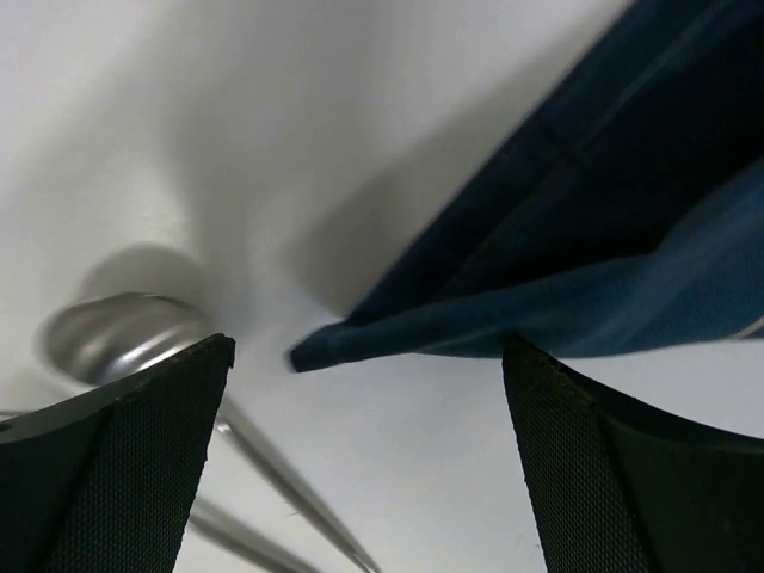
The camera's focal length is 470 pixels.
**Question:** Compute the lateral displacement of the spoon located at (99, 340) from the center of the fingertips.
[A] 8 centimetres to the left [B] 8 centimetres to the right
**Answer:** A

